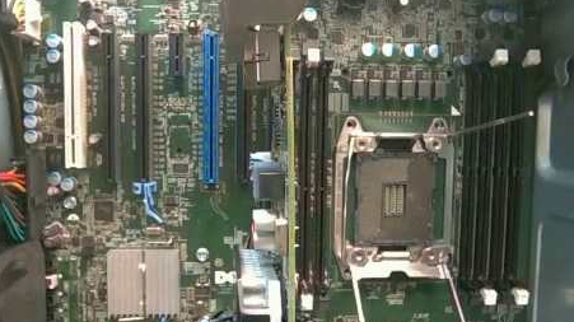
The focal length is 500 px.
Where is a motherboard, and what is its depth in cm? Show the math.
Pixel: (153, 135)
Endpoints: (45, 158), (529, 168)
Size in pixels = √((529 − 45)² + (168 − 158)²) = 484 px
Physical size ≈ 30.6 cm
Distance from the camera = focal length × physical size / size in pixels = 500 × 30.6 / 484 = 31.6 cm
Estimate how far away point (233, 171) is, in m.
0.313
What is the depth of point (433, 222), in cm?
31.9
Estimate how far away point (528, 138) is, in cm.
31.8
